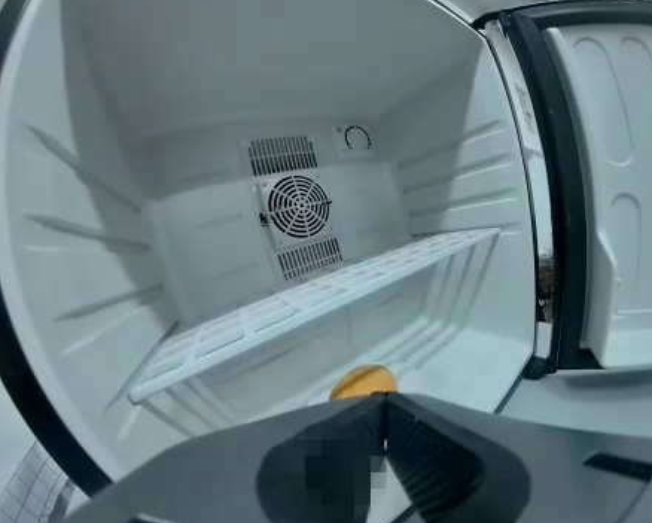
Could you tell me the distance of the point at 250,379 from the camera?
27.1cm

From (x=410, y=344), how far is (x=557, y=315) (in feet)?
0.723

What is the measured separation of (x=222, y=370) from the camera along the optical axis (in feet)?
0.842

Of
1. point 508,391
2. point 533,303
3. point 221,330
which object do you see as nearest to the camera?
point 221,330

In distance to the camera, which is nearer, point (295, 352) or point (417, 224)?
point (295, 352)

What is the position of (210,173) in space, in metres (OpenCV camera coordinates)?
(-0.138, -0.103, 0.256)

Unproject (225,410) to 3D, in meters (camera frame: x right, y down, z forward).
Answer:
(-0.123, 0.166, 0.227)

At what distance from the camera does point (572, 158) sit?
12.9 centimetres

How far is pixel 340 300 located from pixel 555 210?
0.243m

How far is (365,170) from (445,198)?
0.132m

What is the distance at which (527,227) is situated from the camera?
19.1 cm

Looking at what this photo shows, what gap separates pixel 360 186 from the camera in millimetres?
336

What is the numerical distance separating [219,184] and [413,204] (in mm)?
277

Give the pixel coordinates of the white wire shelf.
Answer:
(322, 298)

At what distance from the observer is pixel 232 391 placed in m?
0.259

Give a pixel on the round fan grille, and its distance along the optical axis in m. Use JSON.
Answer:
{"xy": [298, 207], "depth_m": 0.296}

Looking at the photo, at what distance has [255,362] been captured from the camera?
27.5 centimetres

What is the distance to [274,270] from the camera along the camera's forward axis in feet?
0.939

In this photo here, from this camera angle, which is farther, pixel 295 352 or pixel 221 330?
pixel 295 352
